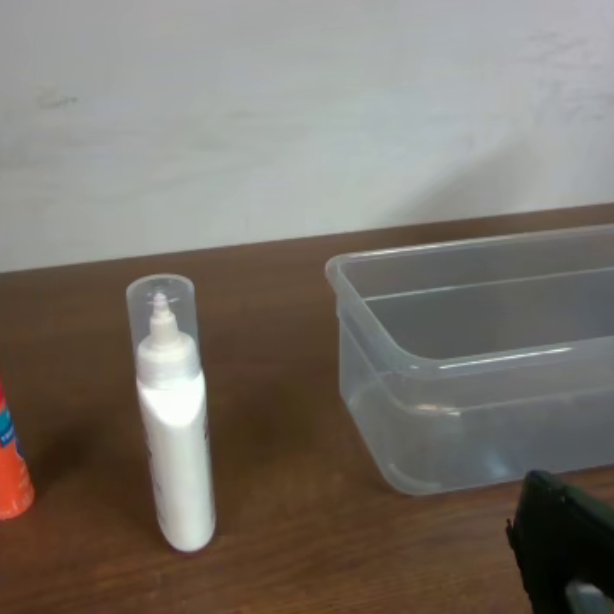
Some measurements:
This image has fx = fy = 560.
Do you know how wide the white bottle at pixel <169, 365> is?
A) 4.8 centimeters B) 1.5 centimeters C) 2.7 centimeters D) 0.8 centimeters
C) 2.7 centimeters
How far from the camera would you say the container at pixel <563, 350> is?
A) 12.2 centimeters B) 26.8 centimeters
B) 26.8 centimeters
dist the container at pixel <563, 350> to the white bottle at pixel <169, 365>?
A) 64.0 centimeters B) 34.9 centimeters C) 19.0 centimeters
C) 19.0 centimeters
